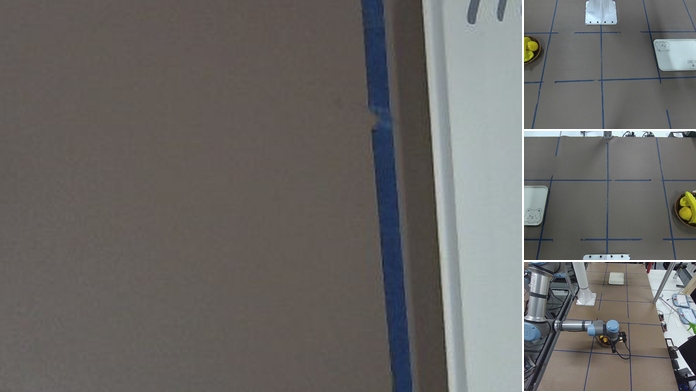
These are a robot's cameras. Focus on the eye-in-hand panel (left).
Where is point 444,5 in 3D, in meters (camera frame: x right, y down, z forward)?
(0.084, -0.088, 0.303)

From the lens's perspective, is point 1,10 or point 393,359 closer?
point 1,10

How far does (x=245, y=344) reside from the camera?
329 mm

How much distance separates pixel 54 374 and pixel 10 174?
10.2cm

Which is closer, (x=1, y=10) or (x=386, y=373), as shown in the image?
(x=1, y=10)

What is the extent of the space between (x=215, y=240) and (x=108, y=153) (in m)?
0.066

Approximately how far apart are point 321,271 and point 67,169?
13.2cm

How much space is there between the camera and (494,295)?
32.2 centimetres

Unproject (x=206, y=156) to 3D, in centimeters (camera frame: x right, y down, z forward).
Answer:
(-2.6, -1.9, 31.7)

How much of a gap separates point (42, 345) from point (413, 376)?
18.4 cm

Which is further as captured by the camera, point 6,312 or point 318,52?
point 6,312

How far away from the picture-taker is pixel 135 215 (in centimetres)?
32.1

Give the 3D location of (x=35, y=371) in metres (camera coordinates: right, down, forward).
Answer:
(-0.113, 0.088, 0.333)

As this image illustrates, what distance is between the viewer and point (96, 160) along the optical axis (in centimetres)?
31.8

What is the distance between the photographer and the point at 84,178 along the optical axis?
0.319 metres

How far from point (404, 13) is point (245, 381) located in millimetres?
193

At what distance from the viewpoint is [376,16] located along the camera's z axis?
306 mm

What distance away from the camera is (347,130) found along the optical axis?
1.029ft

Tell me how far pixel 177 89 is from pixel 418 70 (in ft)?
0.372

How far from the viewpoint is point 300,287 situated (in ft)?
1.065

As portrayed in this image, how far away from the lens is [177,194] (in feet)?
1.047
